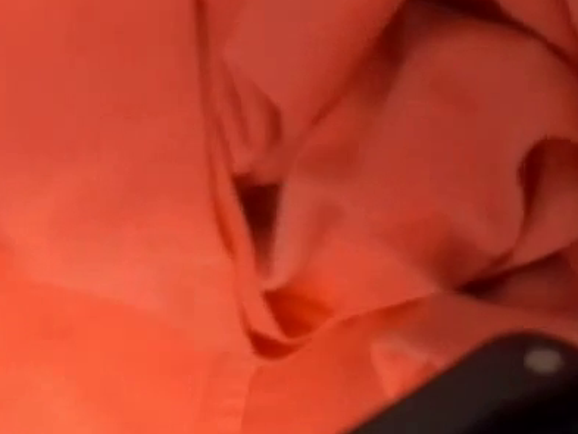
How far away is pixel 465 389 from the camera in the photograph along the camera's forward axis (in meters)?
0.115

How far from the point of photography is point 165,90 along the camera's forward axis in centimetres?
22.7

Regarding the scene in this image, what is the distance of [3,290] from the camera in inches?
10.41

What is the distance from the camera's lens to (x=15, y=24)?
0.231m

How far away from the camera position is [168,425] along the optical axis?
0.265 m
